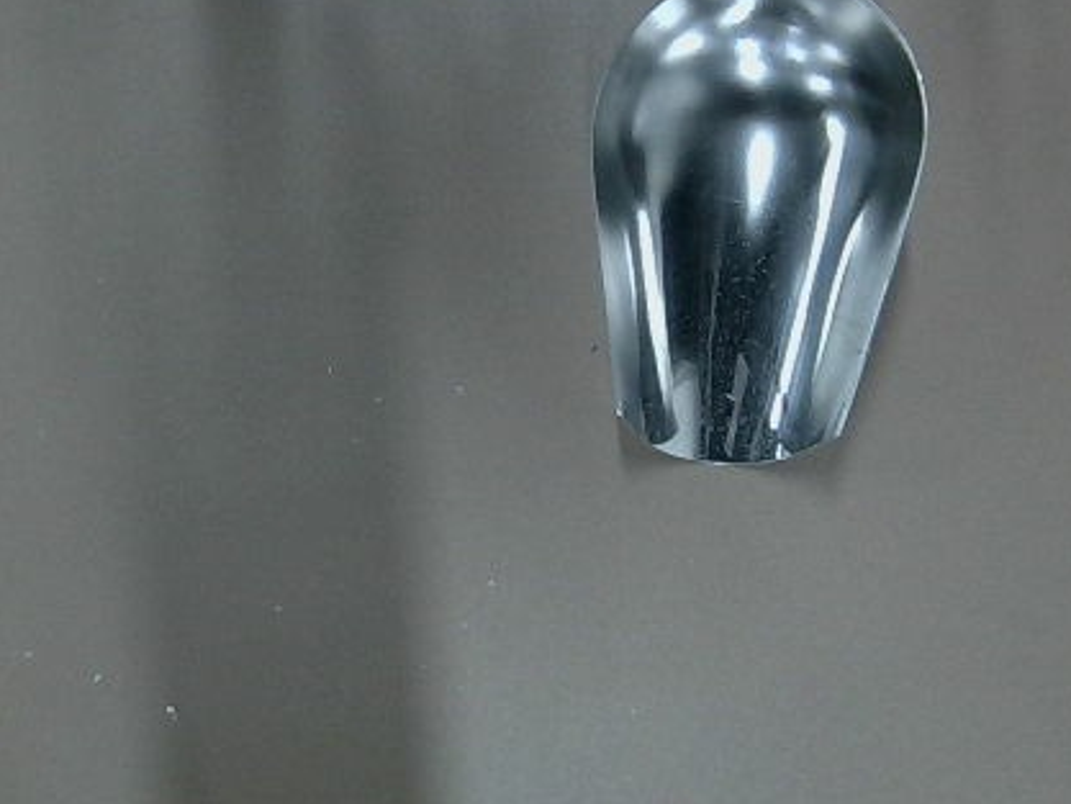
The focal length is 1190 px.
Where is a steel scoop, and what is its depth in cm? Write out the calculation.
Position in the image: (761, 217)
Endpoints: (592, 133), (925, 133)
Size in pixels = 925 - 592 = 333 px
Real size: about 9.5 cm
Distance = focal length * real size / size in pixels = 1190 * 9.5 / 333 = 33.9 cm
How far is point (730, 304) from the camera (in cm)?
35.4
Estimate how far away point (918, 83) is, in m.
0.34
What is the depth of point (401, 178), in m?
0.39
